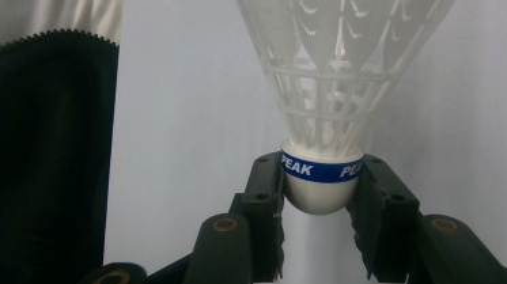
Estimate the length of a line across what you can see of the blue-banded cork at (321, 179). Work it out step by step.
True span ≈ 1.7 cm
Endpoints: (288, 176), (355, 182)
Apparent span = sqrt((355 - 288)^2 + (182 - 176)^2) = 67 px
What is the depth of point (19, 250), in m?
0.165
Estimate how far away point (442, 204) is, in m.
0.160
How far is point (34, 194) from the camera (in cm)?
17.3
